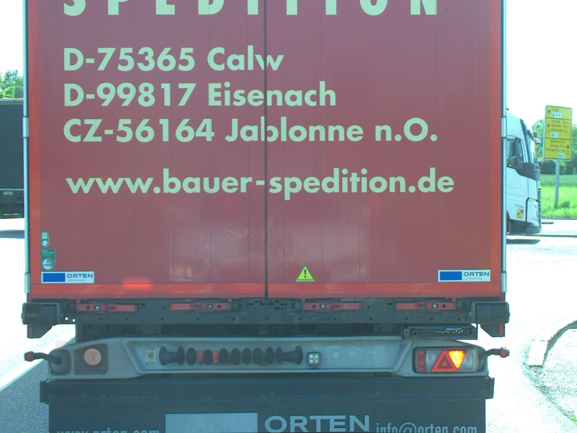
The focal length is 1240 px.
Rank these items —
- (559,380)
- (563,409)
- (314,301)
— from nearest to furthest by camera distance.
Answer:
(314,301) → (563,409) → (559,380)

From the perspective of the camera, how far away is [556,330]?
13.2 m

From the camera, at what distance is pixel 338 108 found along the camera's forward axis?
6.70m

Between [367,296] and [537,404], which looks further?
[537,404]

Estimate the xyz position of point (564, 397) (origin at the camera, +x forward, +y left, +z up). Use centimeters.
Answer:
(943, -211, -137)

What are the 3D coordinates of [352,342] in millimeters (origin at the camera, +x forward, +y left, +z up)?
(8673, -450, -878)

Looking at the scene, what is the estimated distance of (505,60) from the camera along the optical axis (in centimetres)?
644

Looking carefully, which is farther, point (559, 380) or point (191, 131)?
point (559, 380)

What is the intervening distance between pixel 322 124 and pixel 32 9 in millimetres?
1625

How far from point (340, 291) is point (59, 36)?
6.48ft

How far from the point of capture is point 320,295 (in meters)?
6.48

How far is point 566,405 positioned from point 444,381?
286cm

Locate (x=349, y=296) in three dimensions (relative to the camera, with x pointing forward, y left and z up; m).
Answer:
(6.46, -0.32, -0.42)

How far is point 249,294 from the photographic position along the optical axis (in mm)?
6486

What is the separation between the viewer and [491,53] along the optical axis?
6.45 metres

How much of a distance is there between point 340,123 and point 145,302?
1.39m

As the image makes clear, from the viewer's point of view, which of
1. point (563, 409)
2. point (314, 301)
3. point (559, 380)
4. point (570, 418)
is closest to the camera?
point (314, 301)

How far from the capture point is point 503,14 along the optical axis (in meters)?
6.43

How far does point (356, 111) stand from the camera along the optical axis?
21.5 feet

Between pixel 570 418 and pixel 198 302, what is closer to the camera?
pixel 198 302

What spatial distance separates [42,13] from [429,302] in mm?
2513

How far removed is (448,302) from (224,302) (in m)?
1.19

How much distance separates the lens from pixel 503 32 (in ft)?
21.1
